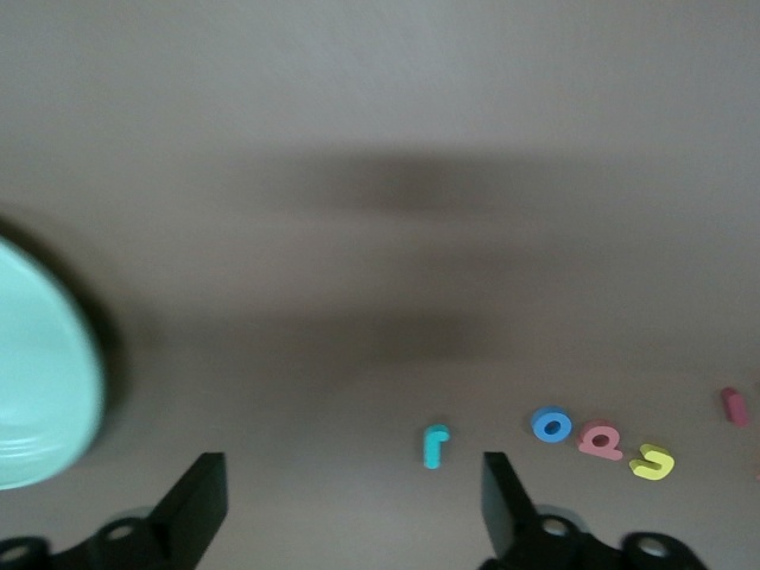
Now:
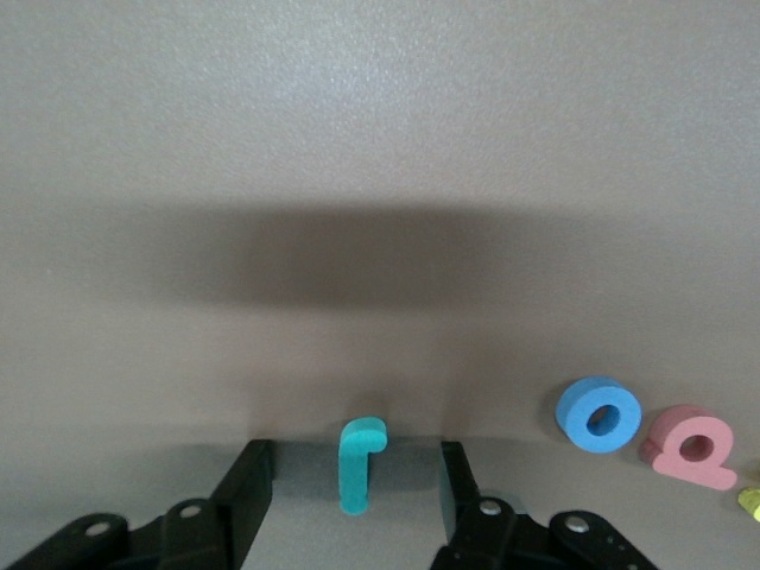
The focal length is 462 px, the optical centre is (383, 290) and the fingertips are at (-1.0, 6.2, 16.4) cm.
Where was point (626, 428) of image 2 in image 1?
[564, 431]
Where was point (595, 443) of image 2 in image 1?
[548, 438]
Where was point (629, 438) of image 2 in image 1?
[566, 436]
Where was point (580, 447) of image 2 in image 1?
[541, 439]
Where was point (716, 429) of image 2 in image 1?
[610, 432]
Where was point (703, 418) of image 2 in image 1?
[603, 427]
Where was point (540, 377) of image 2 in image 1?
[522, 406]
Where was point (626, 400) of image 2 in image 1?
[563, 419]
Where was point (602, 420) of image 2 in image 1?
[552, 427]
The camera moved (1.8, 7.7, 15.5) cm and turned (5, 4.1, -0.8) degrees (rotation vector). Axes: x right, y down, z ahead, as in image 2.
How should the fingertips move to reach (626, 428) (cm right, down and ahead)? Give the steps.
In image 1: (564, 431)
Lens distortion: small
Without the rotation = (564, 431) rotated by (-5, -4.1, 0.8) degrees = (530, 475)
Disparity in x = 530 - 626 = -96 px
Pixels from centre = 530 - 383 = 147 px
Depth = (focal length × move right - pixels from centre × move ahead) / disparity = (462 × 1.8 - 147 × 15.5) / (-96) = (831.6 - 2278.5) / (-96) = -1446.9 / (-96) = 15.1 cm
Right of the camera = (x - centre x) × depth / focal length = (626 - 383) × 15.1 / 462 = 7.9 cm
Down from the camera = (y - centre y) × depth / focal length = (428 - 290) × 15.1 / 462 = 4.5 cm
From the fingertips = (right, down, depth) - fingertips = (7.9, 4.5, 15.1) - (-1.0, 6.2, 16.4) = (8.9, -1.7, -1.3) cm
Between the fingers? no
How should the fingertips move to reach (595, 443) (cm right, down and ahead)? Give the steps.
In image 1: (548, 438)
Lens distortion: small
Without the rotation = (548, 438) rotated by (-5, -4.1, 0.8) degrees = (514, 482)
Disparity in x = 514 - 595 = -81 px
Pixels from centre = 514 - 383 = 131 px
Depth = (focal length × move right - pixels from centre × move ahead) / disparity = (462 × 1.8 - 131 × 15.5) / (-81) = (831.6 - 2030.5) / (-81) = -1198.9 / (-81) = 14.8 cm
Right of the camera = (x - centre x) × depth / focal length = (595 - 383) × 14.8 / 462 = 6.8 cm
Down from the camera = (y - centre y) × depth / focal length = (443 - 290) × 14.8 / 462 = 4.9 cm
From the fingertips = (right, down, depth) - fingertips = (6.8, 4.9, 14.8) - (-1.0, 6.2, 16.4) = (7.8, -1.3, -1.6) cm
Between the fingers? no
